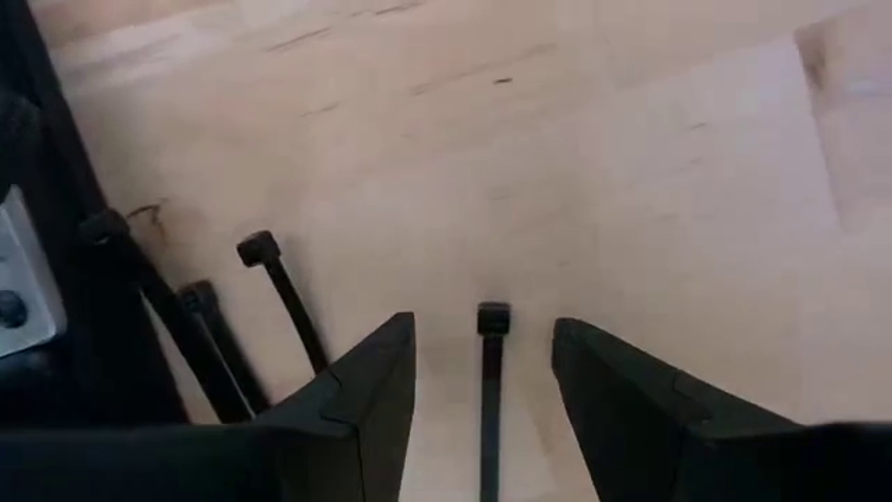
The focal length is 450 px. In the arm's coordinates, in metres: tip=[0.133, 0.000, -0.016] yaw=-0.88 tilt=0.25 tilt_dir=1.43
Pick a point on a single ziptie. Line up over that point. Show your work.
Single ziptie: pixel (491, 384)
Spot straight below the gripper: (491, 334)
Error right in the image ≈ 0.001 m
Error up in the image ≈ -0.010 m
Image right, in the arm's axes = (cos(yaw), sin(yaw)) = (cos(-0.88), sin(-0.88)) = (0.637, -0.771)
Image up, in the arm's axes = (-sin(yaw), cos(yaw)) = (0.771, 0.637)
Move = error right * image right + error up * image up = 0.001 * (0.637, -0.771) + (-0.010) * (0.771, 0.637) = (-0.007, -0.007) m
New position = tip + move = (0.133, 0.000) + (-0.007, -0.007) = (0.126, -0.007) m
Length of the move = sqrt((-0.007)^2 + (-0.007)^2) = 0.010 m
Lined up to begin with (within 0.02 m)? 0.010 < 0.02, so yes
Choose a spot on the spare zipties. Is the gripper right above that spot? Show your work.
Spare zipties: pixel (225, 342)
Spot straight below the gripper: (491, 334)
Error right in the image ≈ -0.068 m
Error up in the image ≈ -0.004 m
Image right, in the arm's axes = (cos(yaw), sin(yaw)) = (cos(-0.88), sin(-0.88)) = (0.637, -0.771)
Image up, in the arm's axes = (-sin(yaw), cos(yaw)) = (0.771, 0.637)
Move = error right * image right + error up * image up = -0.068 * (0.637, -0.771) + (-0.004) * (0.771, 0.637) = (-0.046, 0.050) m
New position = tip + move = (0.133, 0.000) + (-0.046, 0.050) = (0.087, 0.050) m
Length of the move = sqrt((-0.046)^2 + 0.050^2) = 0.068 m
Lined up (within 0.02 m)? 0.068 >= 0.02, so no
